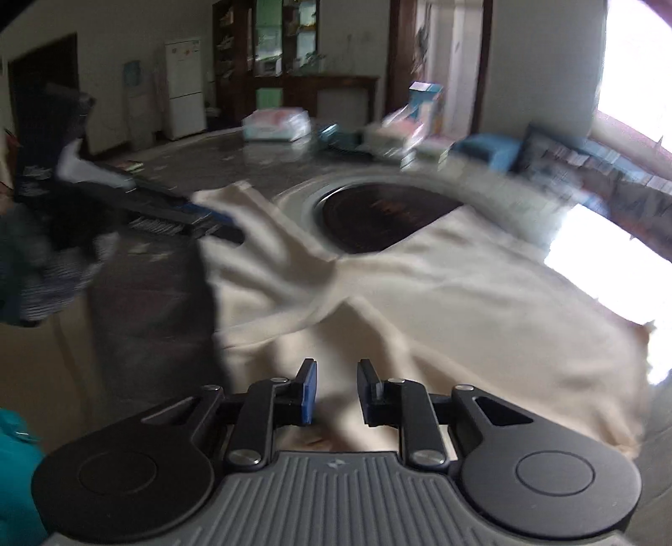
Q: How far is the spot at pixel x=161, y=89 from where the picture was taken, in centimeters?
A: 290.1
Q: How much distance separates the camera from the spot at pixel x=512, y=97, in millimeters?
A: 1545
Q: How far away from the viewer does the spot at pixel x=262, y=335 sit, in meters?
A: 0.191
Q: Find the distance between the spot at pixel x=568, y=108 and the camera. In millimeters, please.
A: 1311
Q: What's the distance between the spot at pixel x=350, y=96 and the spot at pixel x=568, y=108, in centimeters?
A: 175.2
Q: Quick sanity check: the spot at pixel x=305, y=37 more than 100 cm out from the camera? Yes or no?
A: Yes
